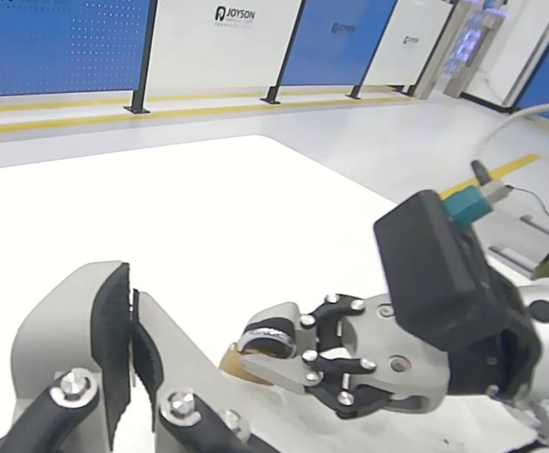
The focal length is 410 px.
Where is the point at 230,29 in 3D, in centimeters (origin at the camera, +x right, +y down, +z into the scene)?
(-32.0, -139.7, 315.3)

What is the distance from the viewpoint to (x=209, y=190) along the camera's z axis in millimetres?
600

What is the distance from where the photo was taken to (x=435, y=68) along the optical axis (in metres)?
5.540

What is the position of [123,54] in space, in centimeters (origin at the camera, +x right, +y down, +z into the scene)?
(-89.8, -106.5, 250.6)

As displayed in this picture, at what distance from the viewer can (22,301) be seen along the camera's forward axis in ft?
0.988

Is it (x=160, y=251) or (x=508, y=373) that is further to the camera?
(x=160, y=251)

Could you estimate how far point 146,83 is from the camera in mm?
2773

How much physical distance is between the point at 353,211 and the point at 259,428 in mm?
446

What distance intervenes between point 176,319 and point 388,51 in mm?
5058

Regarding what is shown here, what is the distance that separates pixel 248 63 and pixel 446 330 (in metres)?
3.584

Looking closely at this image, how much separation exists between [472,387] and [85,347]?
0.246 metres

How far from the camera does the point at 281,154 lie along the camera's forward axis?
811 millimetres

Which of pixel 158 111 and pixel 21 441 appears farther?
pixel 158 111

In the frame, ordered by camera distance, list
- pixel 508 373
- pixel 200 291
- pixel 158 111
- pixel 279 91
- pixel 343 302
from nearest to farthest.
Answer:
pixel 508 373 < pixel 343 302 < pixel 200 291 < pixel 158 111 < pixel 279 91

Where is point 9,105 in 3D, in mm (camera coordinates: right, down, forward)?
(-1419, -710, 2047)

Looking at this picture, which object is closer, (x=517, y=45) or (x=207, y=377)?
(x=207, y=377)

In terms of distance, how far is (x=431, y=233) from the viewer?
0.204 meters

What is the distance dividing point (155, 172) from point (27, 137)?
1753mm

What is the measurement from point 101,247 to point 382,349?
0.931 ft

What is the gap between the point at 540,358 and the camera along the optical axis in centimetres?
24.9

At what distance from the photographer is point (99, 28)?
2.301 metres

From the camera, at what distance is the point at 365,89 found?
5.196 metres

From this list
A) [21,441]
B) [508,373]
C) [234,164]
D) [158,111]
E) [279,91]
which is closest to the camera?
[21,441]
